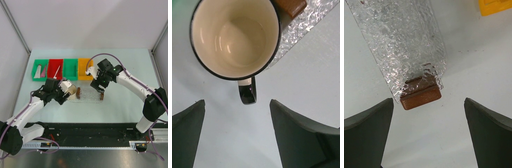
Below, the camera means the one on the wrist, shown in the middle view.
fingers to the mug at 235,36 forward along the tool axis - 10.3 cm
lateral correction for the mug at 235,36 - left 0.2 cm
